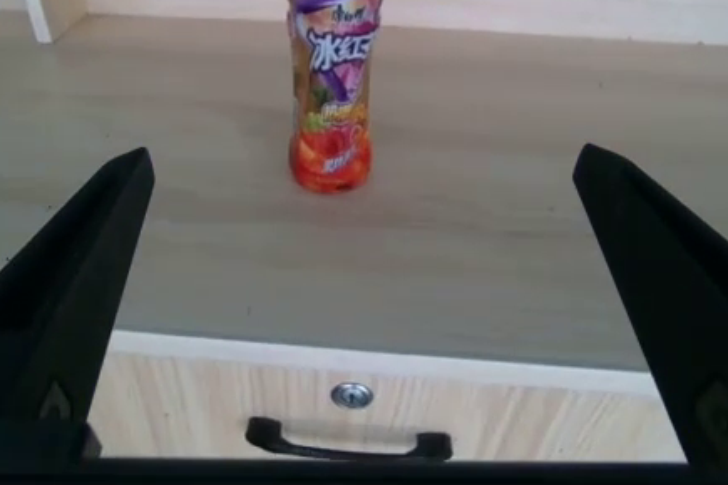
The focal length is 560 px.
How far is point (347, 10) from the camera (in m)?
0.325
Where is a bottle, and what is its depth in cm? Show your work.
Position in the image: (333, 35)
Edges: (290, 39), (374, 39)
Size in the image = 374 − 290 = 84 px
True size ≈ 5.2 cm
Depth = focal length × true size ÷ size in the image = 560 × 5.2 ÷ 84 = 34.7 cm
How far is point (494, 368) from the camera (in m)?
0.297
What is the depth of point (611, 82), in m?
0.544
